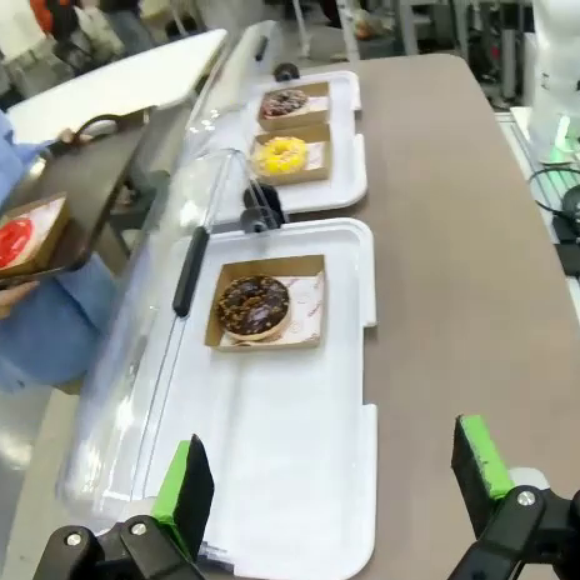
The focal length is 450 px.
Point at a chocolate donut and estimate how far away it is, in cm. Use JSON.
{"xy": [253, 309], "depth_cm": 53.8}
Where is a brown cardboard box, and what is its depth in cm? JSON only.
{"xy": [316, 90], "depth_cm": 88.0}
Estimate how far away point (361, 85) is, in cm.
89.1
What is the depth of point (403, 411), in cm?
45.8
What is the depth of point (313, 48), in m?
3.374
